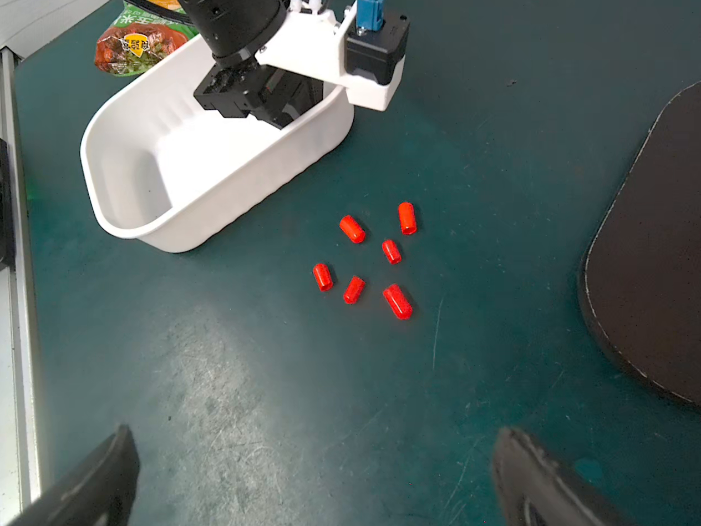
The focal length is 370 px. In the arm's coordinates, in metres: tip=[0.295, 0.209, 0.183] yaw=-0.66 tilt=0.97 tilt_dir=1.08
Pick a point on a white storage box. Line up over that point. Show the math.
White storage box: pixel (179, 168)
Spot straight below the gripper: (373, 456)
Offset right in the picture ≈ -0.189 m
Offset up in the picture ≈ 0.252 m
Picture right, in the arm's axes = (cos(yaw), sin(yaw)) = (cos(-0.66), sin(-0.66)) = (0.790, -0.613)
Picture up, in the arm's axes = (-sin(yaw), cos(yaw)) = (0.613, 0.790)
Move = offset right × picture right + offset up × picture up = -0.189 × (0.790, -0.613) + 0.252 × (0.613, 0.790) = (0.005, 0.315) m
Goal = tip + move = (0.295, 0.209) + (0.005, 0.315) = (0.300, 0.524) m
Length of the move = √(0.005² + 0.315²) = 0.315 m
Lined up before moving (within 0.02 m)? 0.315 ≥ 0.02, so no
